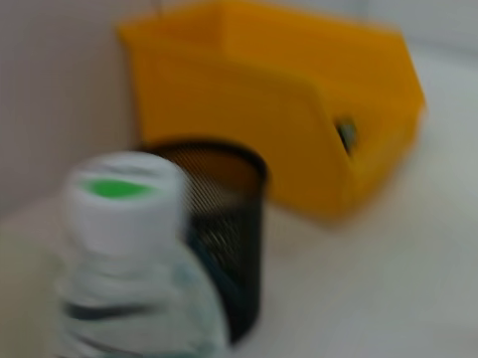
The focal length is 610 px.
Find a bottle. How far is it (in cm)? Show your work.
Position in the image: (141, 336)
Edges: (65, 282), (213, 287)
Size in the image = √((213 − 65)² + (287 − 282)²) = 148 px
Actual size ≈ 4.7 cm
Distance from the camera = focal length × actual size / size in the image = 610 × 4.7 / 148 = 19.4 cm
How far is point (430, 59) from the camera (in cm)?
82.0
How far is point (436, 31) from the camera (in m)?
0.823
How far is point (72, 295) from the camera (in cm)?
19.1
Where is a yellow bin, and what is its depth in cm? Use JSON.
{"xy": [251, 72], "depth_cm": 42.9}
